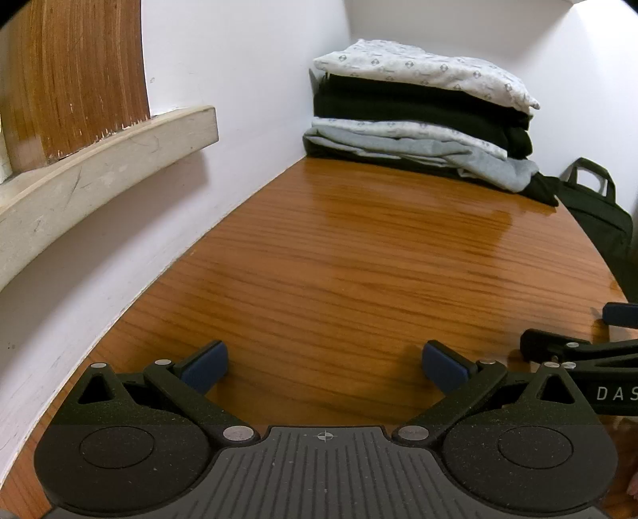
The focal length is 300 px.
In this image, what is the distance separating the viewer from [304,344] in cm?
16.2

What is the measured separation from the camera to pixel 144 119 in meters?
0.144

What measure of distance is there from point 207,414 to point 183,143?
156 mm

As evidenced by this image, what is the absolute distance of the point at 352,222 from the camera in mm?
272

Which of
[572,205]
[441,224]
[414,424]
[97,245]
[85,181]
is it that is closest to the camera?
[414,424]

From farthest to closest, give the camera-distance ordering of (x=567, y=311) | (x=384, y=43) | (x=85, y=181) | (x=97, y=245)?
(x=384, y=43) → (x=567, y=311) → (x=97, y=245) → (x=85, y=181)

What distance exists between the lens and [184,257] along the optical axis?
223 mm

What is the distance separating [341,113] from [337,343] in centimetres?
38.6

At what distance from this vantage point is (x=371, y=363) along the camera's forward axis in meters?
0.152

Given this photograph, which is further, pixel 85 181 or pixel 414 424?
pixel 85 181

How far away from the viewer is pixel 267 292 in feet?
0.643

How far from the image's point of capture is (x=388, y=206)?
29.9cm

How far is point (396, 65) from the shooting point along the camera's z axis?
0.321 m

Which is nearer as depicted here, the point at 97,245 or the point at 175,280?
the point at 97,245

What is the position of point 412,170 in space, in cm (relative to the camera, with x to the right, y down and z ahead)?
(11.8, -14.0, 39.2)

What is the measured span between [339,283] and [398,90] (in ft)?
1.074

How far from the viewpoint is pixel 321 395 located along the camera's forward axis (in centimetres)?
13.7

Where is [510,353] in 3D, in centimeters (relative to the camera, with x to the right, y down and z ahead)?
(11.1, 5.0, 15.2)

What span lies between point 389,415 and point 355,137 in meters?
0.379

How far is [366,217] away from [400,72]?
223mm

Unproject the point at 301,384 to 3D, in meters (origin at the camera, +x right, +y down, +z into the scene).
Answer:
(-0.013, 0.057, 0.142)

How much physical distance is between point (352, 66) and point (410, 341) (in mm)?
369

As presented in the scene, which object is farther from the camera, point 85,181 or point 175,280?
point 175,280
